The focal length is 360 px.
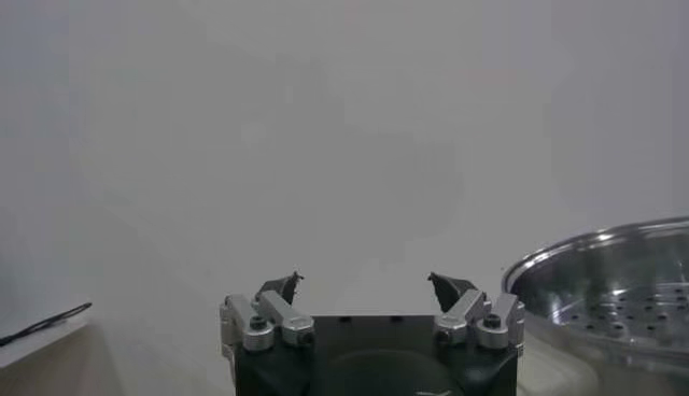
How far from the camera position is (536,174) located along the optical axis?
2.119 feet

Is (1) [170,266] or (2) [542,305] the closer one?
(2) [542,305]

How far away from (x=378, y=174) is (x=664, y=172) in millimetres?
530

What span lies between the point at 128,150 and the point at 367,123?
1.406ft

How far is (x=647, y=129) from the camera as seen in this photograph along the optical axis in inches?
25.05

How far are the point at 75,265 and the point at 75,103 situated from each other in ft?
0.964

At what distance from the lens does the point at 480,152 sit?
638 millimetres

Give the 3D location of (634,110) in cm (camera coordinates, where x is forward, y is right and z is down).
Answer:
(63.2, 52.0, -16.1)

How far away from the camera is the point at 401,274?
2.194 feet

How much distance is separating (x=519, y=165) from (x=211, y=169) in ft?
1.828

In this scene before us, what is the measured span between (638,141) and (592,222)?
0.165 m

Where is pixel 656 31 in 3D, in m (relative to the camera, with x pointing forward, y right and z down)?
(0.617, 0.544, -0.294)

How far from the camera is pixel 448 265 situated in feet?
2.193

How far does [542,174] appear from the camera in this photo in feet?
2.120

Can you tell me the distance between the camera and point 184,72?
2.004ft

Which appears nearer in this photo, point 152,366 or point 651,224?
point 651,224

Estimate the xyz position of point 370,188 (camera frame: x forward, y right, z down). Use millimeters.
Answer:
(644, 45, -19)

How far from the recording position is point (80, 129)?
621mm

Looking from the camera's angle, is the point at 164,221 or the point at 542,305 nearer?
the point at 542,305

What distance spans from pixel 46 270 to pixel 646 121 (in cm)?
113.5

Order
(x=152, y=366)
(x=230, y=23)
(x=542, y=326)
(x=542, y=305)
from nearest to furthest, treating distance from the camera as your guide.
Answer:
1. (x=542, y=326)
2. (x=542, y=305)
3. (x=230, y=23)
4. (x=152, y=366)

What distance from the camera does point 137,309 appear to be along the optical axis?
66.5 cm

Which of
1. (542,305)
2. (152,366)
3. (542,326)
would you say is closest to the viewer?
(542,326)
